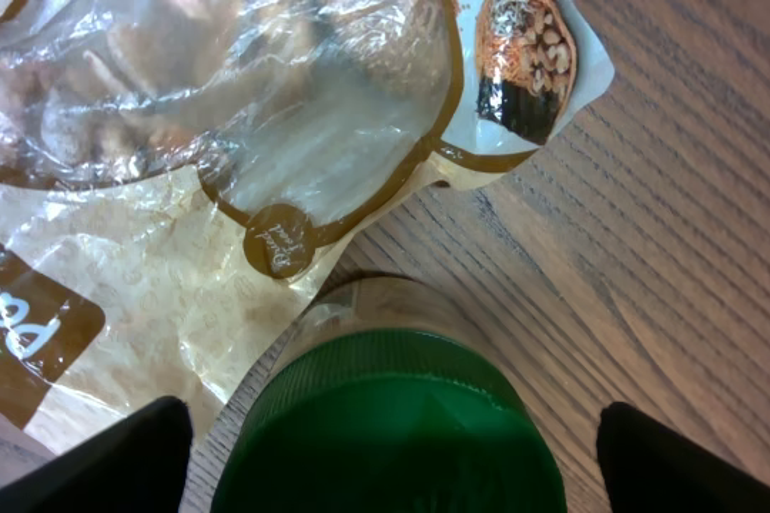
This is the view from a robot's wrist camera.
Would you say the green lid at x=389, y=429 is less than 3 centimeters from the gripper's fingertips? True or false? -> true
